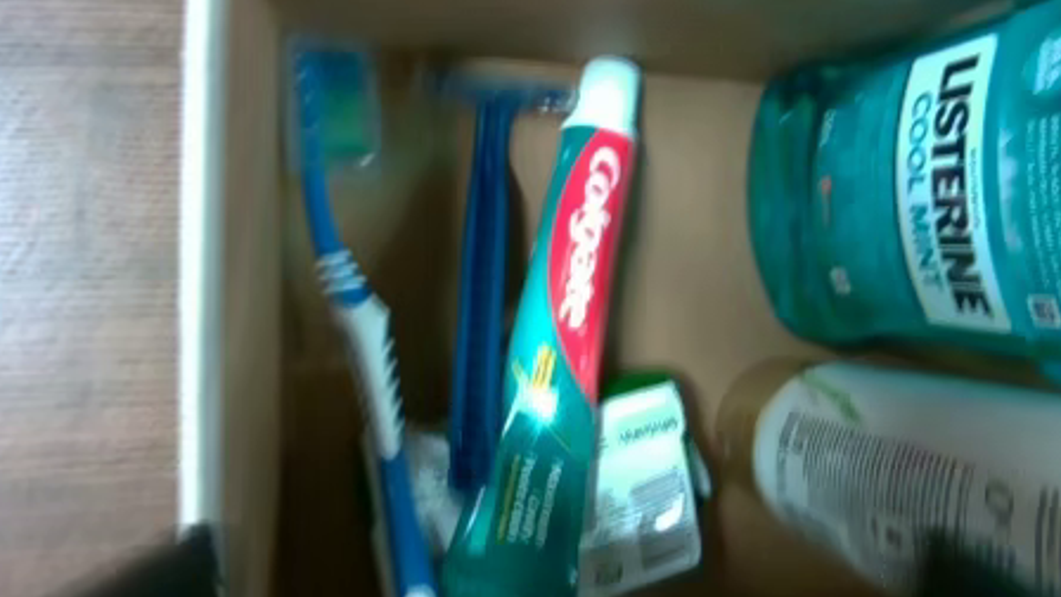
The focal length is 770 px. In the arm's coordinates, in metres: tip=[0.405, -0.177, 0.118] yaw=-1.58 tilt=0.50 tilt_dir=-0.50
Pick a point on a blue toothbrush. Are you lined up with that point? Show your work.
Blue toothbrush: pixel (389, 463)
Going straight down, the gripper lands at: (465, 414)
Offset right in the picture ≈ -0.020 m
Offset up in the picture ≈ -0.009 m
Picture right, in the arm's axes = (cos(yaw), sin(yaw)) = (cos(-1.58), sin(-1.58)) = (-0.009, -1.000)
Picture up, in the arm's axes = (-sin(yaw), cos(yaw)) = (1.000, -0.009)
Move = offset right · picture right + offset up · picture up = -0.020 · (-0.009, -1.000) + (-0.009) · (1.000, -0.009) = (-0.009, 0.020) m
New position = tip + move = (0.405, -0.177) + (-0.009, 0.020) = (0.396, -0.157) m
Distance to move = √((-0.009)² + 0.020²) = 0.022 m
Lined up (within 0.02 m)? 0.022 ≥ 0.02, so no
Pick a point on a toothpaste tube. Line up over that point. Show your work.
Toothpaste tube: pixel (510, 560)
Going straight down, the gripper lands at: (465, 414)
Offset right in the picture ≈ 0.008 m
Offset up in the picture ≈ -0.032 m
Picture right, in the arm's axes = (cos(yaw), sin(yaw)) = (cos(-1.58), sin(-1.58)) = (-0.009, -1.000)
Picture up, in the arm's axes = (-sin(yaw), cos(yaw)) = (1.000, -0.009)
Move = offset right · picture right + offset up · picture up = 0.008 · (-0.009, -1.000) + (-0.032) · (1.000, -0.009) = (-0.032, -0.008) m
New position = tip + move = (0.405, -0.177) + (-0.032, -0.008) = (0.373, -0.185) m
Distance to move = √((-0.032)² + (-0.008)²) = 0.033 m
Lined up before the move (within 0.02 m)? 0.033 ≥ 0.02, so no
